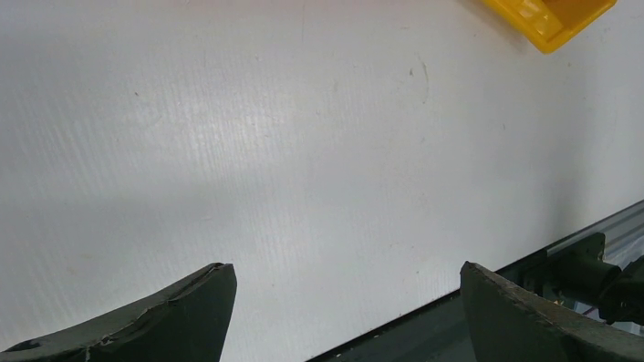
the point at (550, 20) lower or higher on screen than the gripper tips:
higher
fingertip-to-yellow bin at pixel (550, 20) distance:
0.349 meters
